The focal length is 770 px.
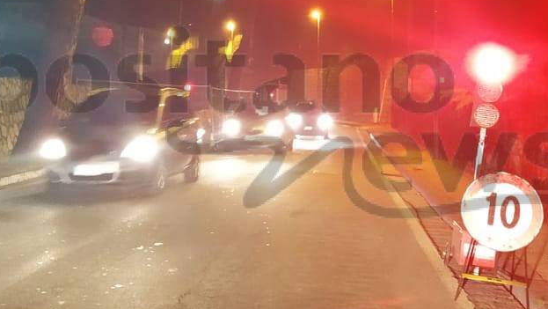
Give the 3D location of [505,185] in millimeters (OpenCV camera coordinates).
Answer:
(2083, 276, 6889)

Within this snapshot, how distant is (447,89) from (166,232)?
15.4m

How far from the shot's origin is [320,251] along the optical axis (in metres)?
9.33

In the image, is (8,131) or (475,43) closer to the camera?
(475,43)

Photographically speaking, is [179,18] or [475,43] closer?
[475,43]

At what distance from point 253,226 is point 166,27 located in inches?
1293

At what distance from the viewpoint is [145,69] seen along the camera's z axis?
39.4 metres

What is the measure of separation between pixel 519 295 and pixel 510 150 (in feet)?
25.2

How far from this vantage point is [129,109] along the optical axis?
14856mm

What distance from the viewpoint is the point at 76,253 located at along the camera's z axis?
882 centimetres

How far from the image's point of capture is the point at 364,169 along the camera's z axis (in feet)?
68.4

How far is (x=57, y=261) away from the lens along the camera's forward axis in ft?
27.7

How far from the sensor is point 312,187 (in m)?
16.1

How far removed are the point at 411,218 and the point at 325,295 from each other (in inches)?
212

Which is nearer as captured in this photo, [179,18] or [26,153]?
[26,153]

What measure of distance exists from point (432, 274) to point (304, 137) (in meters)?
24.8

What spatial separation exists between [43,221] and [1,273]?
325 centimetres

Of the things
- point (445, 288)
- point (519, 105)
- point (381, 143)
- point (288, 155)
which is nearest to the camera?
point (445, 288)

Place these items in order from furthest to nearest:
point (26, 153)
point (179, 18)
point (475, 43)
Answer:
point (179, 18) > point (26, 153) > point (475, 43)

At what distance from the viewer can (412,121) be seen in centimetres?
3456

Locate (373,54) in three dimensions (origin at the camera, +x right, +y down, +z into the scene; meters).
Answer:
(7.31, -7.37, 56.12)

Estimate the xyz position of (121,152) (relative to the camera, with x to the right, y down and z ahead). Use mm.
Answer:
(-2629, -35, 13409)

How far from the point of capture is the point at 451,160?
21.7m
